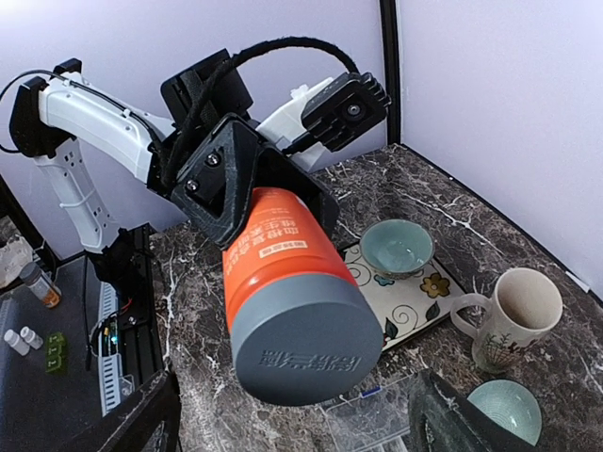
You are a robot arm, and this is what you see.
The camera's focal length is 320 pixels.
From where this photo was taken, how far away is point (133, 407)?
A: 1.4 cm
B: 4.0 cm
C: 2.3 cm
D: 6.8 cm
D
quick q: point (318, 396) farther from cam than point (217, 435)?
A: No
B: Yes
A
In three-dimensional space, how far apart are point (145, 190) and point (318, 396)?
A: 73.0 cm
B: 41.6 cm
A
Can you tell if point (433, 277) is more than 75 cm away from the camera?
A: No
B: Yes
A
I'd like to know the distance between point (217, 435) and point (433, 277).
A: 41.4 cm
B: 23.7 cm
A
